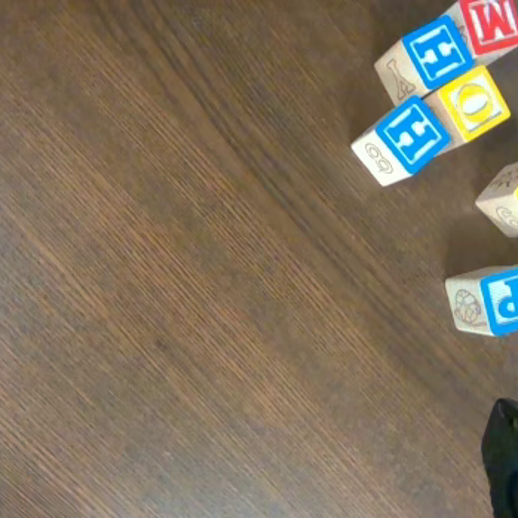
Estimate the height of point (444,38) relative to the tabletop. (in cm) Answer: It's 2.9 cm up.
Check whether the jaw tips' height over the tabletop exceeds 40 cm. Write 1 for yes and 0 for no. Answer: 0
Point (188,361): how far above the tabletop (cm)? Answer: It's 0.0 cm up.
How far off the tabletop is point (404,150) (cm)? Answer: It's 3.0 cm up.
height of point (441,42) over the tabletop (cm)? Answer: Its height is 2.9 cm.
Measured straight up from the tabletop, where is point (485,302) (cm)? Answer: It's 2.9 cm up.
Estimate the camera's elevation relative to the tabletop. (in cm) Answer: It's 25.2 cm up.
